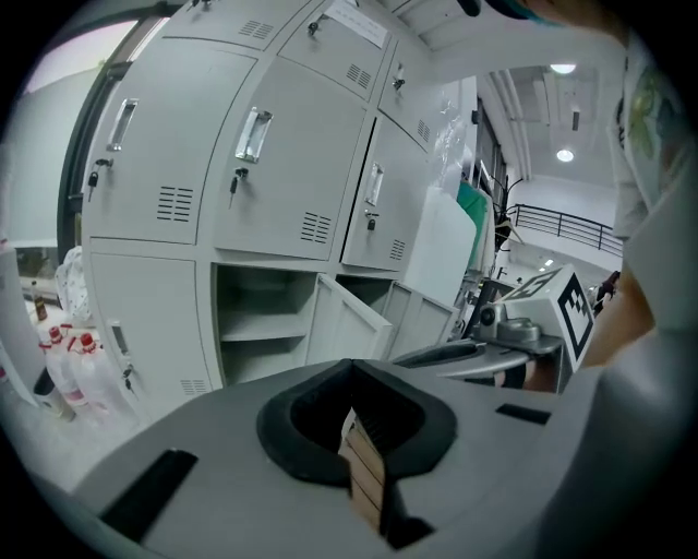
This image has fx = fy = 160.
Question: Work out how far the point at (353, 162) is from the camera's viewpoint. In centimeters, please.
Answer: It's 35.6 cm away.

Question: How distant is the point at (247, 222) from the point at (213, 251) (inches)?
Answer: About 3.6 in.

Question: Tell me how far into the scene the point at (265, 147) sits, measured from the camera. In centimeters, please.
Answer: 23.9 cm from the camera.

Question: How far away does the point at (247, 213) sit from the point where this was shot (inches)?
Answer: It's roughly 10.4 in from the lens.

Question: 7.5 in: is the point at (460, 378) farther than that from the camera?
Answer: no

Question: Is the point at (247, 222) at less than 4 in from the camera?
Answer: no

